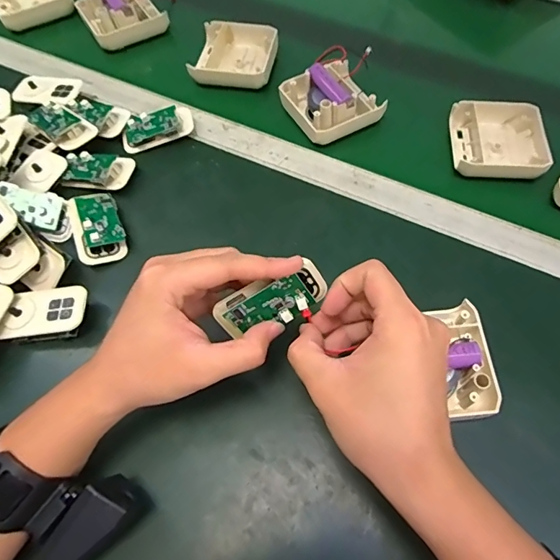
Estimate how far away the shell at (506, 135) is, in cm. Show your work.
Edge pixels: (450, 141), (548, 141)
Real size ≈ 10.4 cm
Size in pixels = 548 - 450 = 98 px
Focal length ≈ 440 px
Depth = focal length · real size / size in pixels = 440 · 10.4 / 98 = 46.7 cm
